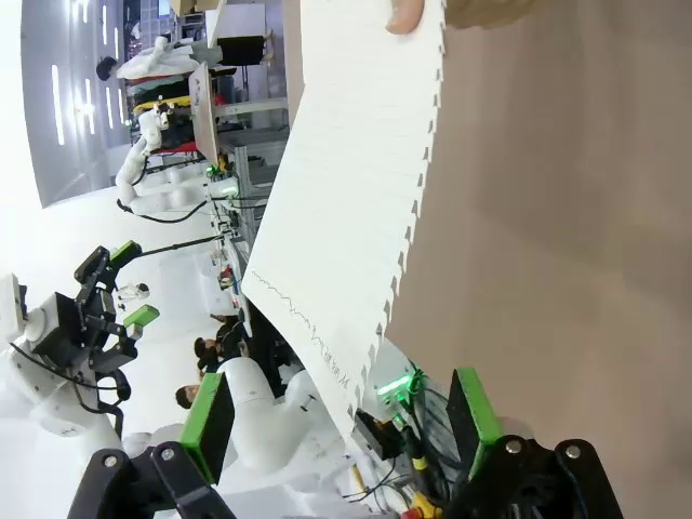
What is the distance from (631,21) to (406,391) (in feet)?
2.444

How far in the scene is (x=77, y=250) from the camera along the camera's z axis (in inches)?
115.28

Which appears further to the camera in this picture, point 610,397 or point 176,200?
point 176,200

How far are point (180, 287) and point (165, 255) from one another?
1.118ft

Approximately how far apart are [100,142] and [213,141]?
3.771 m

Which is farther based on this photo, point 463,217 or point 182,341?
point 182,341

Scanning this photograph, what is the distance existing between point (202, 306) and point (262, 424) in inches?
122.72

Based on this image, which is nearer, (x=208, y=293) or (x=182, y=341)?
(x=208, y=293)

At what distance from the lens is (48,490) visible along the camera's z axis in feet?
6.387

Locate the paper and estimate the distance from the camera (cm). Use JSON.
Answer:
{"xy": [346, 204], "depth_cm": 18.6}

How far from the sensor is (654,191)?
18.1 centimetres

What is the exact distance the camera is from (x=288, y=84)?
0.691m

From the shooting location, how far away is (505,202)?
30.3cm

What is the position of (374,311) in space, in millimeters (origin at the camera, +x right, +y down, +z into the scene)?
(12, 17, 161)

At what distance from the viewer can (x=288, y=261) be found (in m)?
0.217

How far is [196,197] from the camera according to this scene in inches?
91.32

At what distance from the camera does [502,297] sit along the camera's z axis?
33.2 cm

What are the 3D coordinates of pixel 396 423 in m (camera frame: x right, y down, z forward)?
(0.107, 0.329, 0.794)
